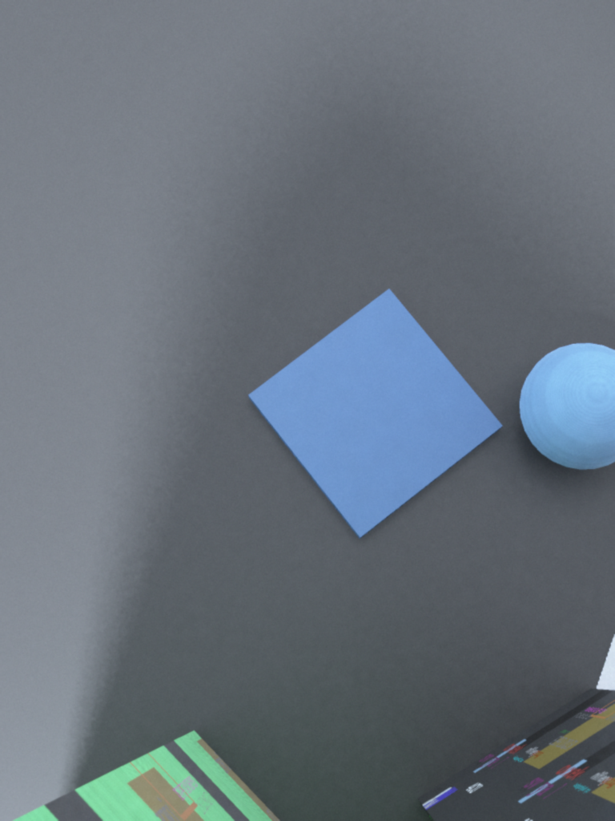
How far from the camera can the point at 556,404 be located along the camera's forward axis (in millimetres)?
336

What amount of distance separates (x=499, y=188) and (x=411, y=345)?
0.060 m

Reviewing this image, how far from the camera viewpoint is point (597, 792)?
0.729ft

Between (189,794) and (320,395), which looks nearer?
(189,794)

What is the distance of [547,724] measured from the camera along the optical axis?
334 mm

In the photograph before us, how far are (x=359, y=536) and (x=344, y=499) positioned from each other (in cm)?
1.2

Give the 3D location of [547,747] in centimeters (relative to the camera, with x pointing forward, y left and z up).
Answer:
(29.9, -5.8, -8.2)

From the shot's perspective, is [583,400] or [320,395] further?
[320,395]

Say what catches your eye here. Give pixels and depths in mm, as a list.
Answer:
- tile (375, 413): 365 mm

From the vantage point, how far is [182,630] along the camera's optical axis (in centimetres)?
35.6

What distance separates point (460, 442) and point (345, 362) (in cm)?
4.1

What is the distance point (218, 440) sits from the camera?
0.368 meters

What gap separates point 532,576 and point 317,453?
2.85 inches

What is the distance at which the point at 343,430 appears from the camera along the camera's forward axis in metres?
0.364

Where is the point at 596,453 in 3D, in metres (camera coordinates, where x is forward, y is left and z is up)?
(0.338, -0.080, -0.012)

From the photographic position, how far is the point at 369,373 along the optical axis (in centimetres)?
36.7

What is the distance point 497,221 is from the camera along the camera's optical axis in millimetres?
381

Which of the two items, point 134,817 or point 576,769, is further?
point 576,769
